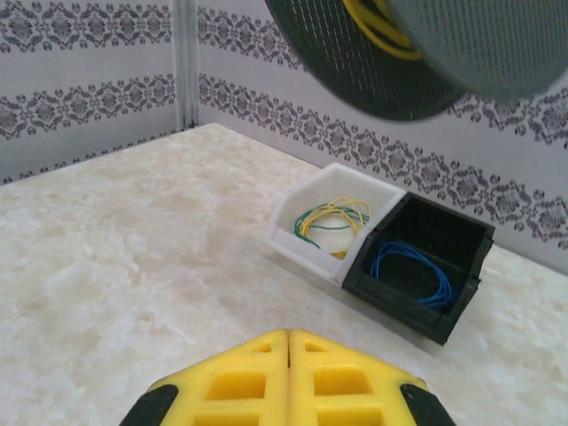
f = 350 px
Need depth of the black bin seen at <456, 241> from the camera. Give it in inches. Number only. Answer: 18.7
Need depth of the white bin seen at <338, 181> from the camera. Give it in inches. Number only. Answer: 21.3
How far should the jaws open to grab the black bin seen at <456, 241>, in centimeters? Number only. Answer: 12.0
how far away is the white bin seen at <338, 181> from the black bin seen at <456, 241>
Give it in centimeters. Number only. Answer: 18.7
